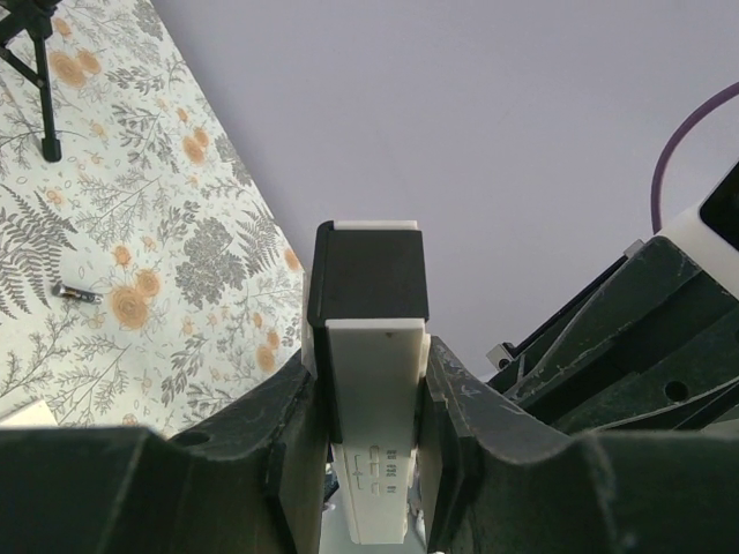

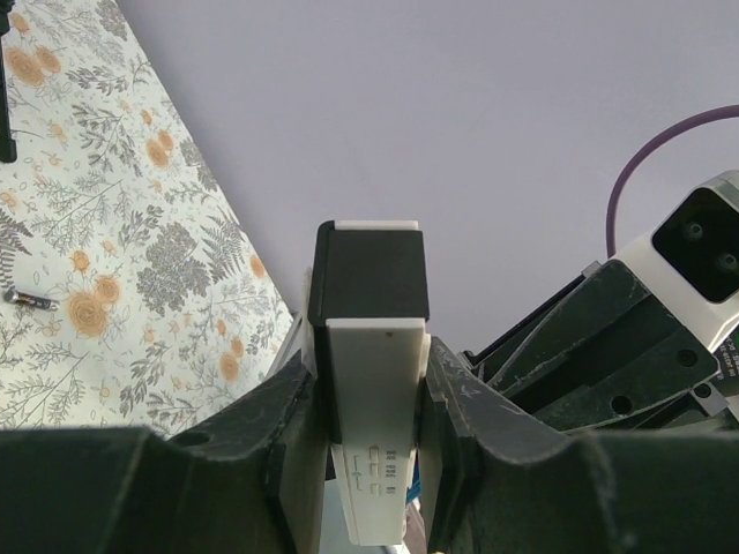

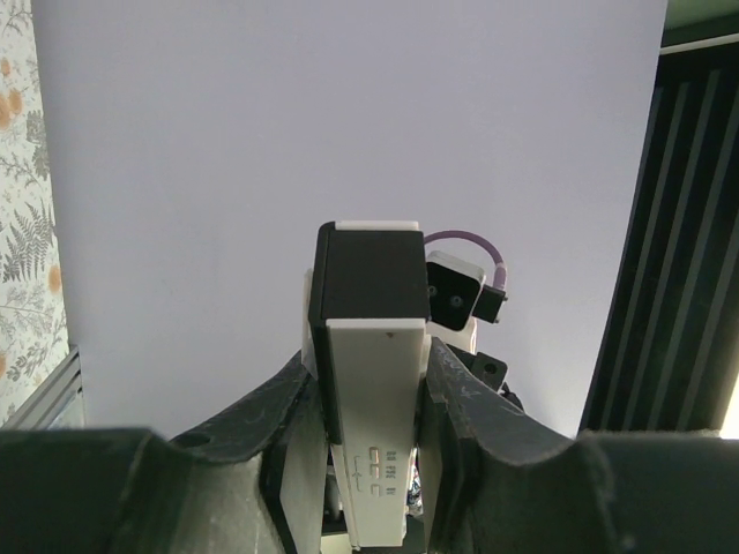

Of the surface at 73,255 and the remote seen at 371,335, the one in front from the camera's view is the remote seen at 371,335.
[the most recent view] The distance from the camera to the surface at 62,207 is 28.9 inches.
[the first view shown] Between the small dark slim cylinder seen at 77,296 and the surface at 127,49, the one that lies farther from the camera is the surface at 127,49.
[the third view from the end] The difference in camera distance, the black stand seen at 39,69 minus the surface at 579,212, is -12.9 inches.
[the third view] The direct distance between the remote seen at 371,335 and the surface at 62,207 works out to 31.0 inches.
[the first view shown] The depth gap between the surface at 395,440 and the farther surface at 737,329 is 1.9 inches.
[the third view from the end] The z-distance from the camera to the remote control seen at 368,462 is 5.2 inches.
